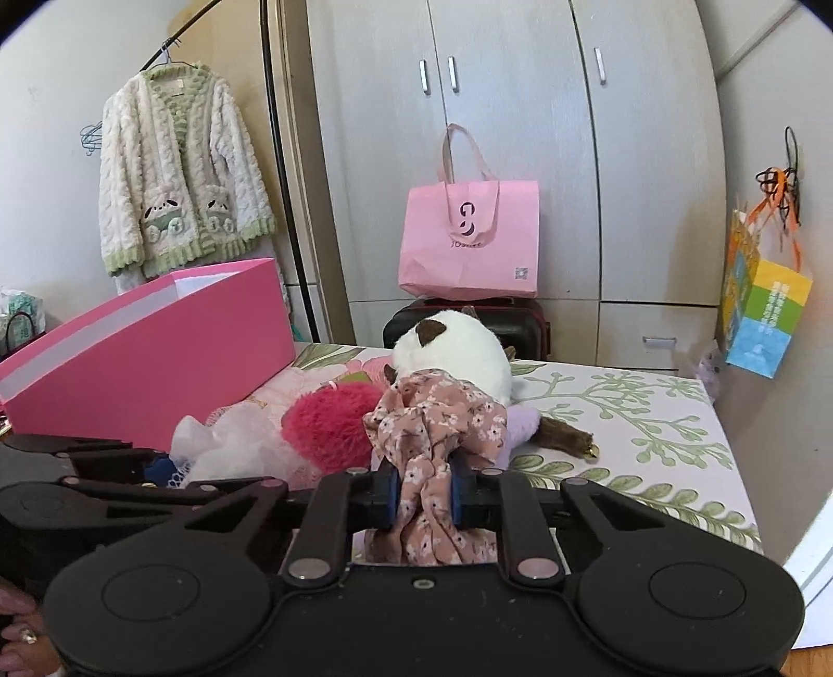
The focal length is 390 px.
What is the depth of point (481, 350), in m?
0.24
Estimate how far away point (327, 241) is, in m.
1.24
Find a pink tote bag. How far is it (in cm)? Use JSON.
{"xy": [469, 238], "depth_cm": 81.0}
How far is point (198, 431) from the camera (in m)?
0.18
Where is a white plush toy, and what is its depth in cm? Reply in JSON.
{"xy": [452, 341], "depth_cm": 24.0}
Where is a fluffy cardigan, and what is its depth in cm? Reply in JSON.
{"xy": [183, 191], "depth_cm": 84.8}
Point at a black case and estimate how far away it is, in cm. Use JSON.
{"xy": [516, 321], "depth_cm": 79.1}
